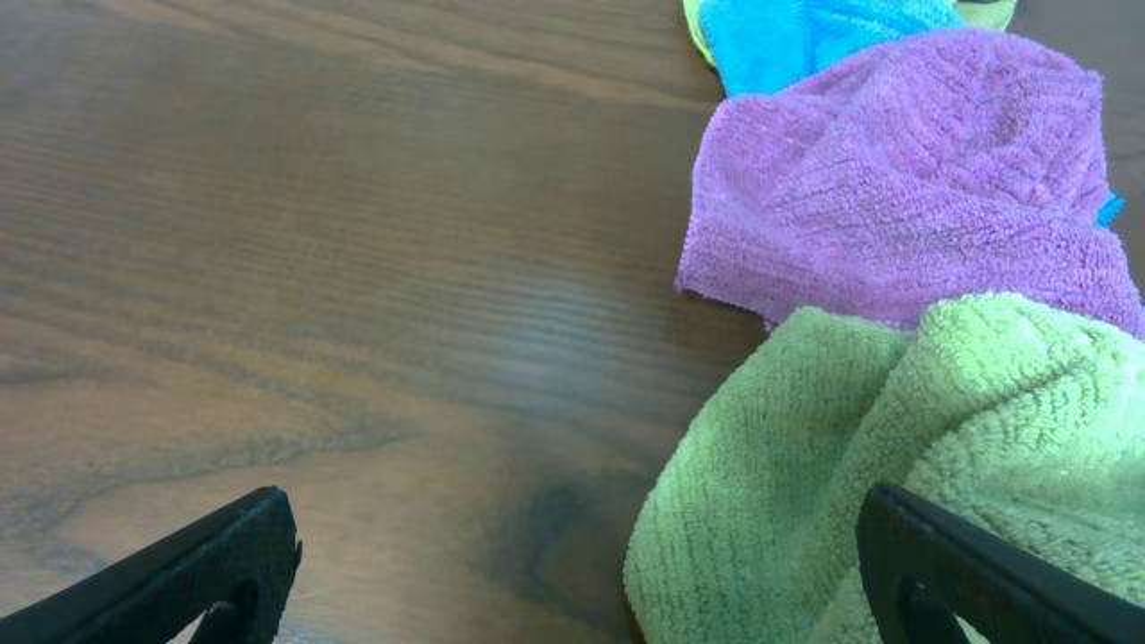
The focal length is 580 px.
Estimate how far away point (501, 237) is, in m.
0.233
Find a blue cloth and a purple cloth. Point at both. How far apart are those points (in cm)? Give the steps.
Blue cloth: pixel (777, 38), depth ≈ 26.8 cm
Purple cloth: pixel (900, 186), depth ≈ 18.6 cm
Gap in the image plane ≈ 8.8 cm
Depth gap = 26.8 - 18.6 = 8.2 cm
Straight-line distance = √(gap in the image plane² + depth gap²) = √(8.8² + 8.2²) = 12.0 cm
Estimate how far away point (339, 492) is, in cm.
17.8
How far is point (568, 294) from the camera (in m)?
0.222
